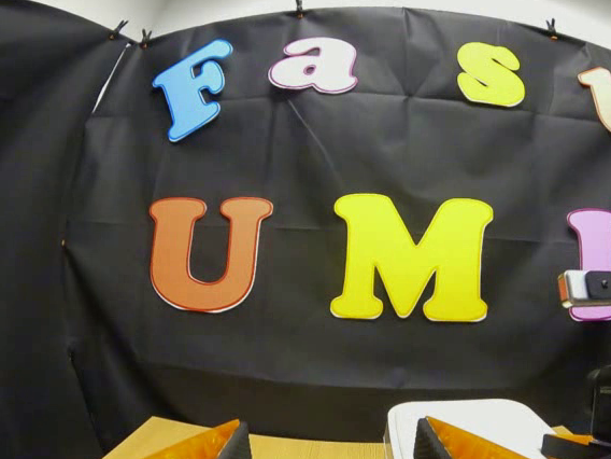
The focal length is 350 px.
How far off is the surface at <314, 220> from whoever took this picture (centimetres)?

Estimated at 68.4 cm.

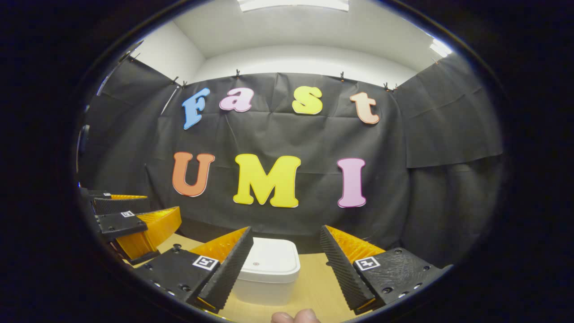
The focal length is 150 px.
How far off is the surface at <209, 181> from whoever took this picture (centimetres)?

Estimated at 75.8 cm.

